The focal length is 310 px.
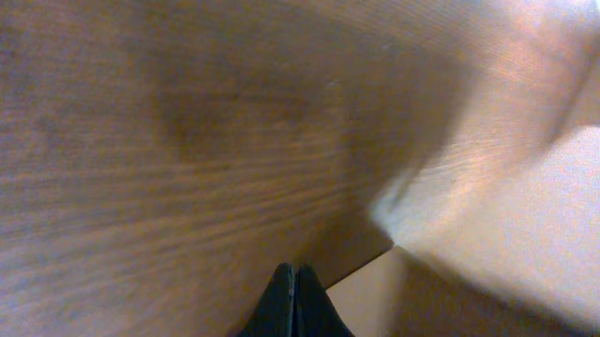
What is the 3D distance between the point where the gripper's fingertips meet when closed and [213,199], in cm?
5.1

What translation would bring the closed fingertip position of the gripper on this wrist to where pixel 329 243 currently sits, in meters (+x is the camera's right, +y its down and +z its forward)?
(0.019, 0.015, 0.104)

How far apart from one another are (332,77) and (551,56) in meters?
0.433

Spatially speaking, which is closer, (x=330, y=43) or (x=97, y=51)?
(x=97, y=51)

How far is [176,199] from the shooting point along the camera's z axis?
0.114m

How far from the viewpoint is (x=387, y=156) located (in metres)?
0.209

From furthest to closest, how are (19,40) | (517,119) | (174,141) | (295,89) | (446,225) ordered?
(517,119) > (446,225) > (295,89) > (174,141) > (19,40)

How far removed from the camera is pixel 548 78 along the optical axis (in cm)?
44.7

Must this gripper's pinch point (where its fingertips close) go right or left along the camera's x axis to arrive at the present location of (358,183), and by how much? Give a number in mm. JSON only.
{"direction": "right", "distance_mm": 38}

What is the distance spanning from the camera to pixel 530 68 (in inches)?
14.29

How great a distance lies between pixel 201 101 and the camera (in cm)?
10.7

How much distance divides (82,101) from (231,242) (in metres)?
0.083

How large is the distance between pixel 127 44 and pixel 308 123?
0.081m

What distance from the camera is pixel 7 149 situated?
0.254ft

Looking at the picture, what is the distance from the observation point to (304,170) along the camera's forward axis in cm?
15.7

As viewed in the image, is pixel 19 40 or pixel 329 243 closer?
pixel 19 40

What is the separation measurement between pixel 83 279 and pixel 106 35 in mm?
79

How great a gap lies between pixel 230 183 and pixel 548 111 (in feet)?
2.113

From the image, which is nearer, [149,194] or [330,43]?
[149,194]

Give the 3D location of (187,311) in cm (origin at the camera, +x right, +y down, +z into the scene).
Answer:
(-5.2, 6.5, 13.8)

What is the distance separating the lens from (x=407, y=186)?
0.249m

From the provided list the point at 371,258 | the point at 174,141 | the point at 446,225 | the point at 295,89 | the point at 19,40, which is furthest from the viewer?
the point at 446,225

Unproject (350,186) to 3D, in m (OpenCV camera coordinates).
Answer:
(0.030, 0.011, 0.191)

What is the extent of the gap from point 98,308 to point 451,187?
32.1 centimetres

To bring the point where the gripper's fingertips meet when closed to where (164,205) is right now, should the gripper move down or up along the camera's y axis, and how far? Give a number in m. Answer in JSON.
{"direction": "up", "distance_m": 0.020}

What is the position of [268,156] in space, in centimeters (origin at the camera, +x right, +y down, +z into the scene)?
(-1.5, -0.6, 13.7)

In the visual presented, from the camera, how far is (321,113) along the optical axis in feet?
0.490
